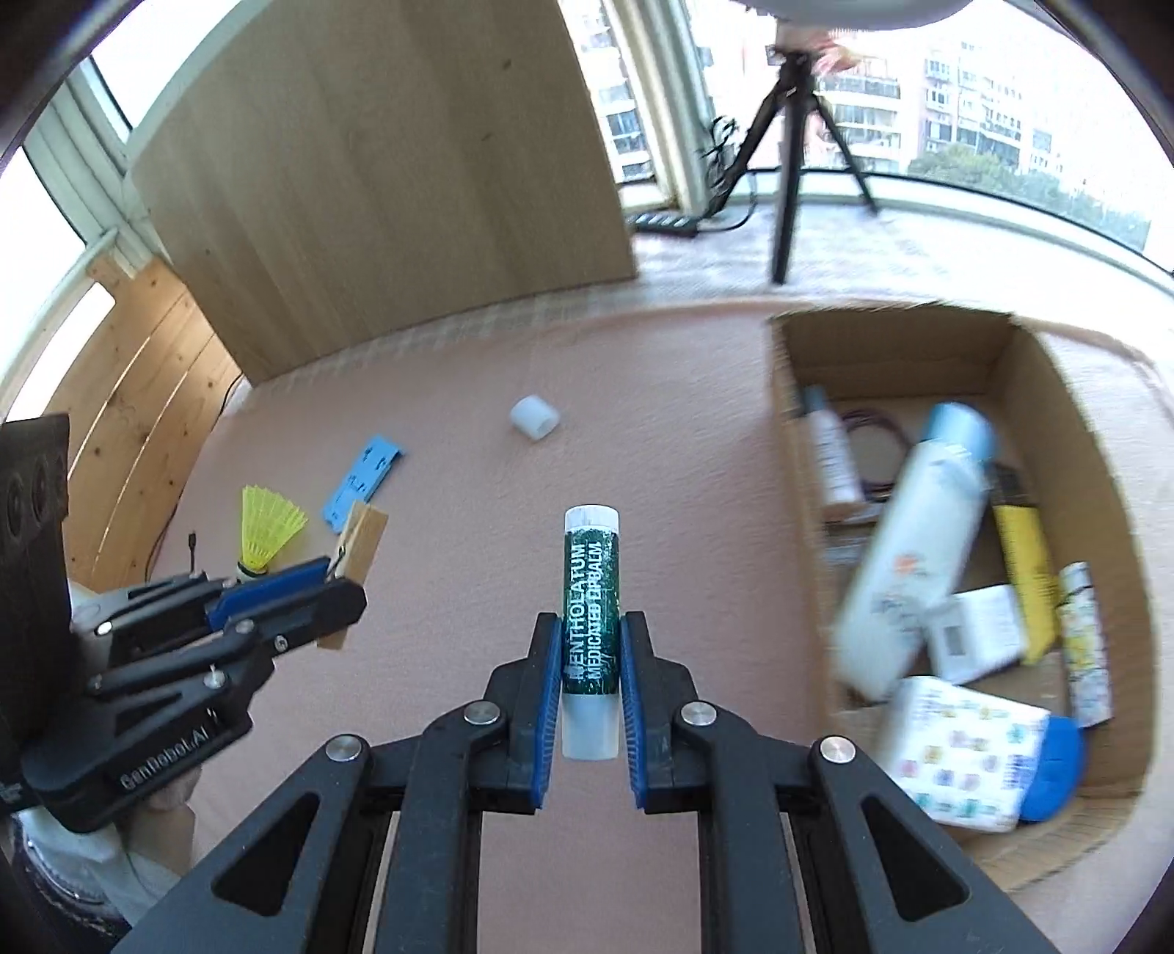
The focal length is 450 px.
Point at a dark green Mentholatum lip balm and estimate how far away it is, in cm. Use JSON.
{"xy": [591, 602], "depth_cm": 10.9}
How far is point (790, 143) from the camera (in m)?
0.223
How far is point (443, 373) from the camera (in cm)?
34.9
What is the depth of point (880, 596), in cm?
15.3
